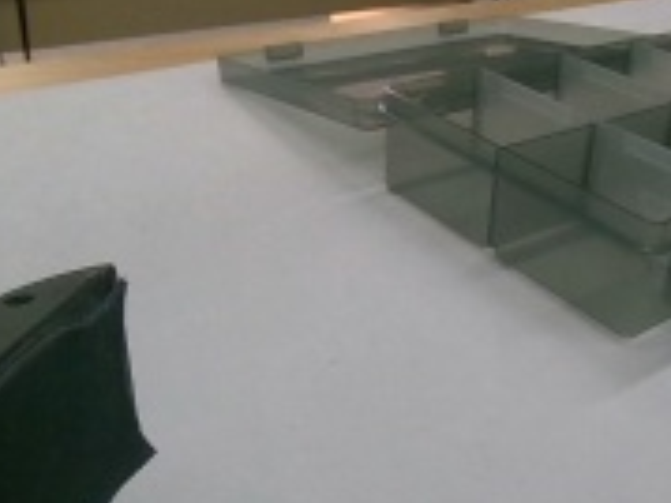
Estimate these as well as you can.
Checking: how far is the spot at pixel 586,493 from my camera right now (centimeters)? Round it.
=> 19 cm.
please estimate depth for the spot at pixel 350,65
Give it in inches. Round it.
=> 18 in.
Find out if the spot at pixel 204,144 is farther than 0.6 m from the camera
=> No.
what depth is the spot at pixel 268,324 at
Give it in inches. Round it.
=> 10 in.
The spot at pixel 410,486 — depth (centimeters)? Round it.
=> 19 cm.
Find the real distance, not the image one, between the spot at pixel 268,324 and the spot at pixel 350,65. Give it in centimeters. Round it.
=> 24 cm.
